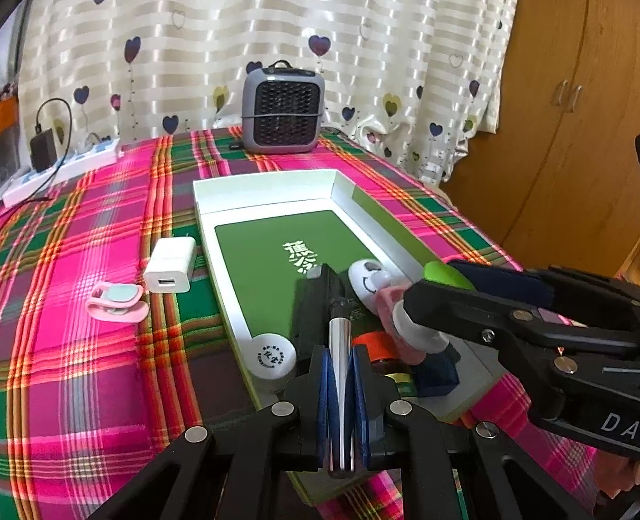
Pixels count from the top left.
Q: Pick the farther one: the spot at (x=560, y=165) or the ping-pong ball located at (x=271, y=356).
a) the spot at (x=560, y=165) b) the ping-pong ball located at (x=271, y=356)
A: a) the spot at (x=560, y=165)
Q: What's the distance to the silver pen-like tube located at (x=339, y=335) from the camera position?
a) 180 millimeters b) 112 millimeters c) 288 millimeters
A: b) 112 millimeters
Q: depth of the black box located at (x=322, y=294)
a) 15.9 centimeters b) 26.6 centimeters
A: a) 15.9 centimeters
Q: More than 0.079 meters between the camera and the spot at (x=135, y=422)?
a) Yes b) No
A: a) Yes
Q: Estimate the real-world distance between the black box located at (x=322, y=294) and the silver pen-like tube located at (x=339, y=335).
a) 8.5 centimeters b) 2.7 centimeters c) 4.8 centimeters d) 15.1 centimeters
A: c) 4.8 centimeters
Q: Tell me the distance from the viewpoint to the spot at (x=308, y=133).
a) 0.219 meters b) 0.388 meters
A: b) 0.388 meters
